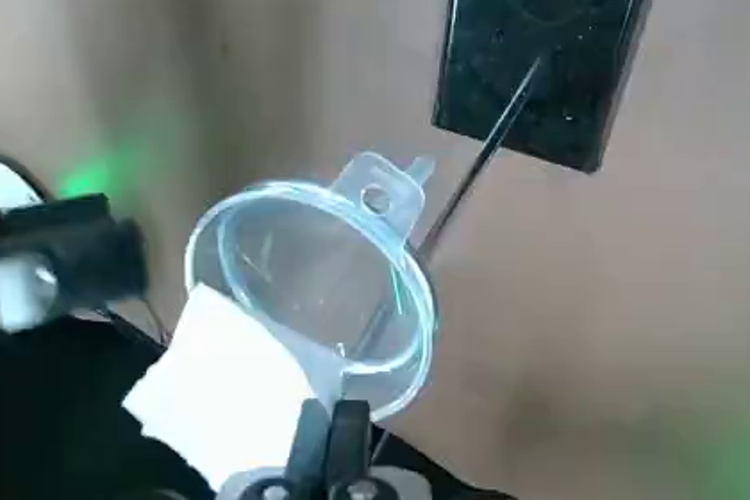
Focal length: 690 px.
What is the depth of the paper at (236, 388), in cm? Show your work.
True size ≈ 3.9 cm
Edges: (190, 463), (275, 327)
Apparent size = √((275 − 190)² + (463 − 327)²) = 160 px
Depth = focal length × true size / apparent size = 690 × 3.9 / 160 = 16.8 cm
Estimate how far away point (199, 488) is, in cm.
86.3
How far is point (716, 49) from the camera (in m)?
0.446
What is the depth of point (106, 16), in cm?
67.1
